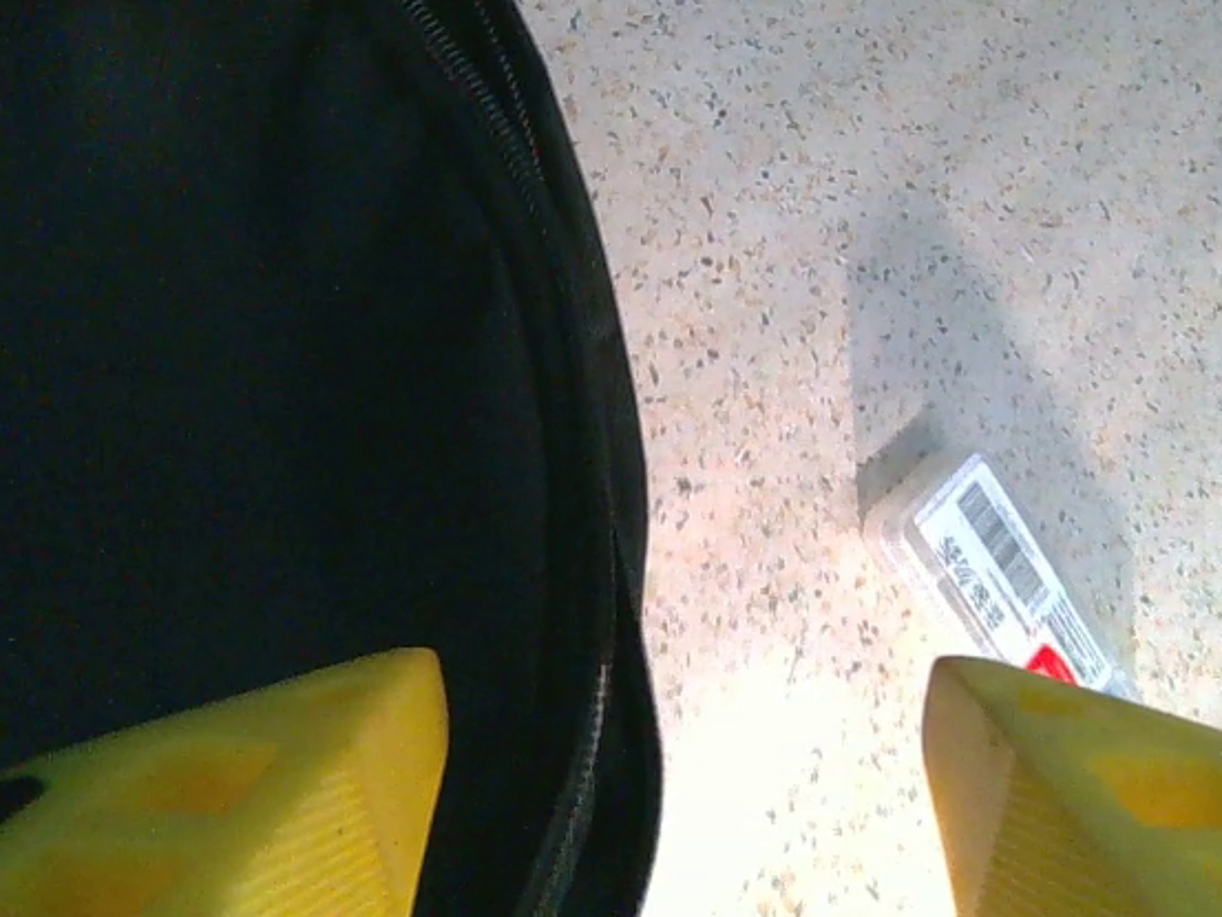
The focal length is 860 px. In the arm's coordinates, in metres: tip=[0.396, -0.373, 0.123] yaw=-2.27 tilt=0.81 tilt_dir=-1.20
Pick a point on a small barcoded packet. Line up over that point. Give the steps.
Small barcoded packet: at (999, 575)
Going straight down, the gripper lands at: (493, 646)
Gap right in the picture ≈ 0.138 m
Gap up in the picture ≈ 0.015 m
Picture right, in the arm's axes = (cos(yaw), sin(yaw)) = (cos(-2.27), sin(-2.27)) = (-0.644, -0.765)
Picture up, in the arm's axes = (-sin(yaw), cos(yaw)) = (0.765, -0.644)
Move = gap right · picture right + gap up · picture up = 0.138 · (-0.644, -0.765) + 0.015 · (0.765, -0.644) = (-0.077, -0.115) m
Goal = tip + move = (0.396, -0.373) + (-0.077, -0.115) = (0.319, -0.488) m
Distance to move = √((-0.077)² + (-0.115)²) = 0.138 m
Already lined up (within 0.02 m)? 0.138 ≥ 0.02, so no
